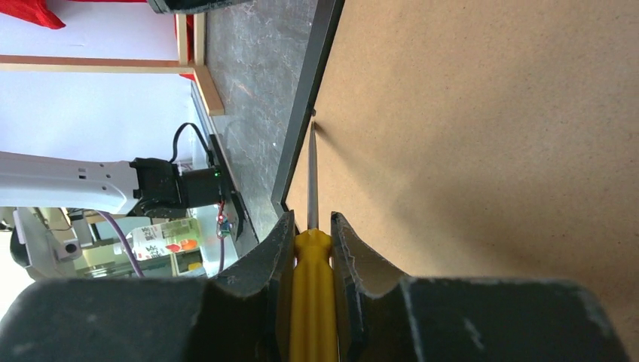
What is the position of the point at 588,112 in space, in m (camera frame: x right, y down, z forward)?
(0.070, -0.018, 0.084)

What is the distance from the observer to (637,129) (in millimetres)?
76

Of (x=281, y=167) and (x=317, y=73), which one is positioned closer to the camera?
(x=317, y=73)

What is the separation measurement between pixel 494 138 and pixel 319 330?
8.3 cm

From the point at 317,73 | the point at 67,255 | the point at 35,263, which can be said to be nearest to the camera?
the point at 317,73

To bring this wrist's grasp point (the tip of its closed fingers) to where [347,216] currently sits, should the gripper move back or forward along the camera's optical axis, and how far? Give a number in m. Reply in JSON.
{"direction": "forward", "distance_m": 0.053}

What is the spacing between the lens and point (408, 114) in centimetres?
14.1

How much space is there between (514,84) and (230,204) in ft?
1.506

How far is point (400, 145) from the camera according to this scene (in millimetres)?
149

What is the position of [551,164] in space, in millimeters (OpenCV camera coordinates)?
(67, -5, 93)

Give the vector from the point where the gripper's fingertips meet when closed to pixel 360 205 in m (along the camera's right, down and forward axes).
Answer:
(0.026, -0.003, 0.039)

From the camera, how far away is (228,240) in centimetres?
59.8

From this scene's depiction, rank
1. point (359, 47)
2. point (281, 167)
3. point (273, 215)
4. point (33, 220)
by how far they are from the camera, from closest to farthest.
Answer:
point (359, 47), point (281, 167), point (273, 215), point (33, 220)

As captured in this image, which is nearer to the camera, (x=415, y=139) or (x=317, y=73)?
(x=415, y=139)

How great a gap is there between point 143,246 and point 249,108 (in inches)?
26.76

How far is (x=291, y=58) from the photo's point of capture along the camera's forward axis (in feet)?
0.889

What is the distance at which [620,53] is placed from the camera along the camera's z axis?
0.077 meters

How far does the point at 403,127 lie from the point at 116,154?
2.753 ft

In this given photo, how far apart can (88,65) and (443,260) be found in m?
0.580

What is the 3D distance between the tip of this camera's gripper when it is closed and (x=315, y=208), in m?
0.005

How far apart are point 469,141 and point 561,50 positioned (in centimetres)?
3.8

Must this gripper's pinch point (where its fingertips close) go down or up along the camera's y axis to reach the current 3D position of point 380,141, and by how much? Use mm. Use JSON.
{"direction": "up", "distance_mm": 37}

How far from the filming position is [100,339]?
3.0cm

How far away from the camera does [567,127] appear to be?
88 mm

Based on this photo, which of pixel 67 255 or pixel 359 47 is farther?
pixel 67 255

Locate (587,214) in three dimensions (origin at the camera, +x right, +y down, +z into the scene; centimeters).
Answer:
(7.3, 0.9, 8.7)

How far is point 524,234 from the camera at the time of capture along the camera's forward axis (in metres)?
0.104
